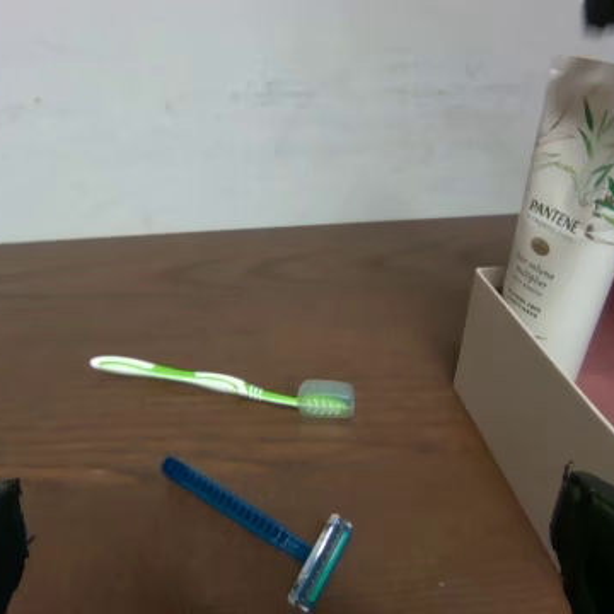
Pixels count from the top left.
Question: If the camera image were accidentally flipped horizontally once, which side of the gripper would the white Pantene tube be on, right or left?
Answer: left

Question: Pulling the white Pantene tube toward the side edge of the photo it's closest to: left or right?
Answer: right

